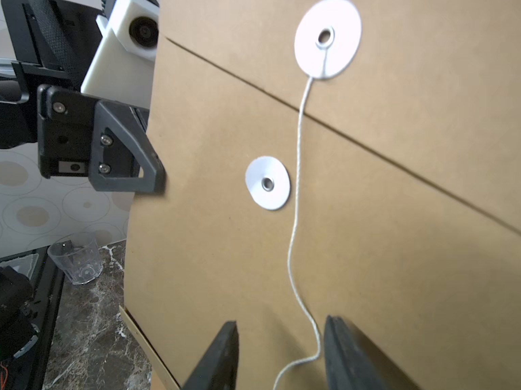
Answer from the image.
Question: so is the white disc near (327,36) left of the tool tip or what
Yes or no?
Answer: no

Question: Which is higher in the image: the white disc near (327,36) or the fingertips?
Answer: the white disc near (327,36)

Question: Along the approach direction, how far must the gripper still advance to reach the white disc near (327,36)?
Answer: 39 millimeters

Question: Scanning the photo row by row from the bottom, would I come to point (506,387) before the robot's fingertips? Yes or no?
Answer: yes

